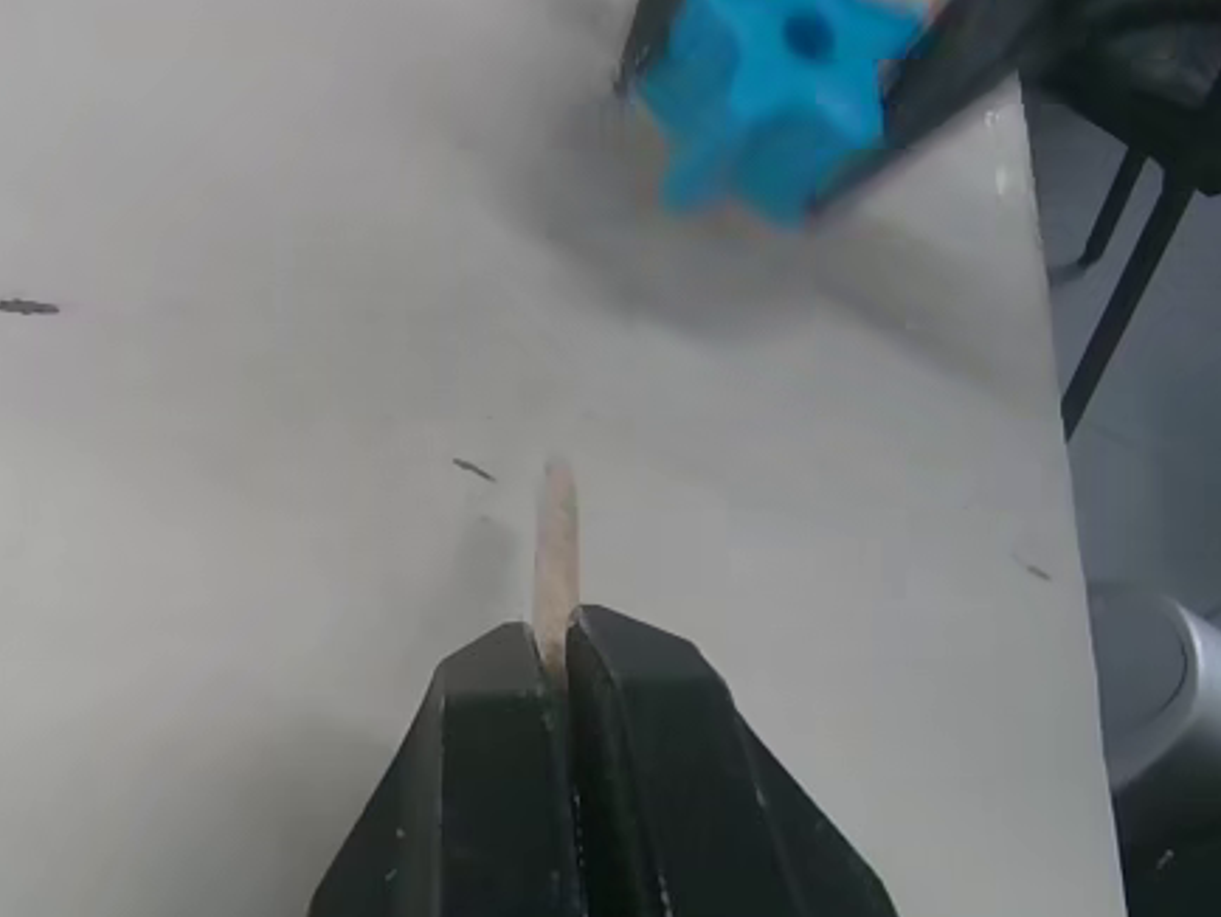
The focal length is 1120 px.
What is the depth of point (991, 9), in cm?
15.8
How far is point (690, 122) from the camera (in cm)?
15.5
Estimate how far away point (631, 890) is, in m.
0.064
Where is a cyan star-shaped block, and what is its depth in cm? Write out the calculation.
Location: (766, 77)
Opposite edges: (673, 25), (880, 139)
Apparent size = √((880 − 673)² + (139 − 25)²) = 236 px
Actual size ≈ 3.2 cm
Distance from the camera = focal length × actual size ÷ apparent size = 1120 × 3.2 ÷ 236 = 15.2 cm
